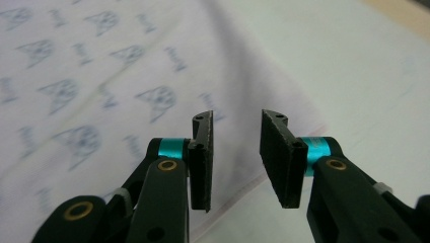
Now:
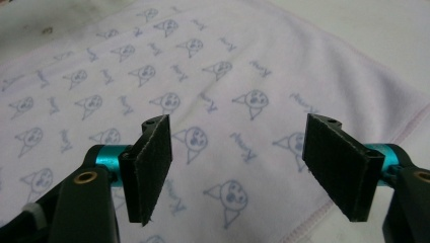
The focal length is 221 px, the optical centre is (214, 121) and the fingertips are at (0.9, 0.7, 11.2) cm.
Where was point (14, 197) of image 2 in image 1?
out of view
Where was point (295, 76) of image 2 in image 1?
[210, 73]
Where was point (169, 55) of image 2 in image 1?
[74, 29]
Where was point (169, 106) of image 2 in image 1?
[62, 97]
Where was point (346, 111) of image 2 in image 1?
[247, 117]
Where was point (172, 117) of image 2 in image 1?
[63, 112]
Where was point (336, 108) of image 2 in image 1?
[240, 113]
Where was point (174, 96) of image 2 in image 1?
[71, 85]
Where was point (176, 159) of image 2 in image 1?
[56, 165]
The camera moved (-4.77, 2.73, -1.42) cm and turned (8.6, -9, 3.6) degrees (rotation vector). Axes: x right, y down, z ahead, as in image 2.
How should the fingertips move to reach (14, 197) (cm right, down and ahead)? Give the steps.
Same point in image 1: out of view, so can't triangulate
Depth ~ 16.9 cm
Right of the camera = (x - centre x) * depth / focal length = (14 - 214) * 16.9 / 221 = -15.3 cm
Down from the camera = (y - centre y) * depth / focal length = (197 - 121) * 16.9 / 221 = 5.8 cm
From the fingertips = (right, down, depth) - fingertips = (-15.3, 5.8, 16.9) - (0.9, 0.7, 11.2) = (-16.2, 5.1, 5.7) cm
Is that point where the fingertips would close? no
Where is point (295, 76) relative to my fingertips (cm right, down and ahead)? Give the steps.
Same point in image 1: (210, 73)
Lens distortion: small
With the camera's turn undone = (210, 73) rotated by (-8.6, 9, -3.6) degrees = (243, 106)
Parallax in x = 243 - 295 = -52 px
Pixels from centre = 243 - 214 = 29 px
Depth = (focal length * move right - pixels from centre * move ahead) / parallax = (221 * (-4.77) - 29 * (-1.42)) / (-52) = (-1054.17 - (-41.18)) / (-52) = -1012.99 / (-52) = 19.5 cm
Right of the camera = (x - centre x) * depth / focal length = (295 - 214) * 19.5 / 221 = 7.1 cm
Down from the camera = (y - centre y) * depth / focal length = (76 - 121) * 19.5 / 221 = -4.0 cm
From the fingertips = (right, down, depth) - fingertips = (7.1, -4.0, 19.5) - (0.9, 0.7, 11.2) = (6.2, -4.7, 8.3) cm
Is that point where the fingertips would close? no
